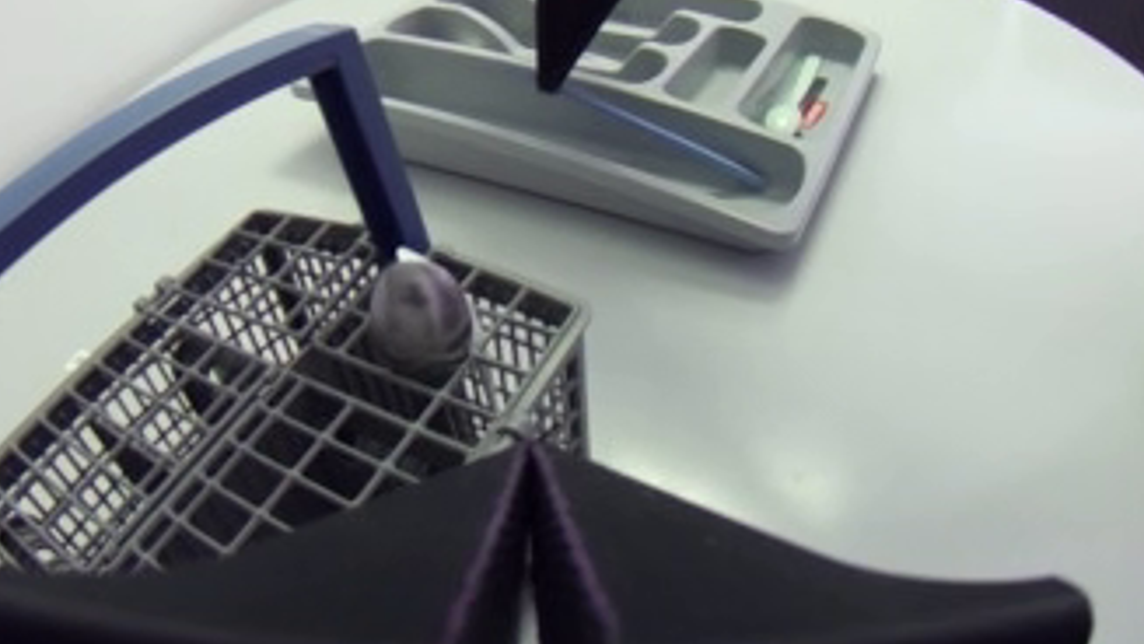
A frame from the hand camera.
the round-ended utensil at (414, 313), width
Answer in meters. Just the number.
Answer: 0.034
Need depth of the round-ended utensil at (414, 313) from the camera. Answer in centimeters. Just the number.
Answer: 22.4
